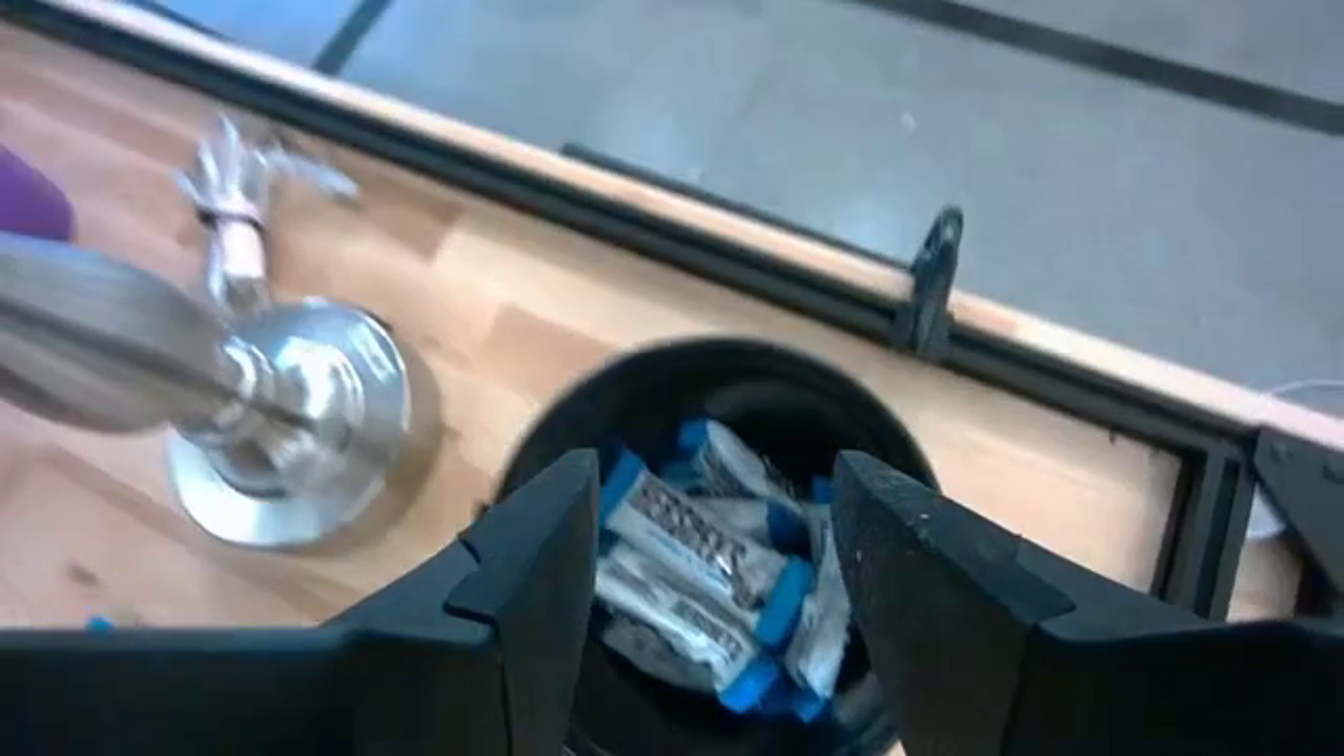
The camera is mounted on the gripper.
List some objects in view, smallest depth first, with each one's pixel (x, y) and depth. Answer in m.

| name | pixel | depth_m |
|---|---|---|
| blue and white packet | [813, 656] | 0.258 |
| blue and white packet | [784, 698] | 0.262 |
| blue and white packet | [763, 589] | 0.266 |
| blue and white packet | [628, 580] | 0.271 |
| black round bowl | [799, 410] | 0.272 |
| blue and white packet | [775, 523] | 0.282 |
| black metal frame | [1195, 570] | 0.288 |
| blue and white packet | [725, 465] | 0.296 |
| blue and white packet | [681, 475] | 0.310 |
| shiny metal stand | [305, 423] | 0.314 |

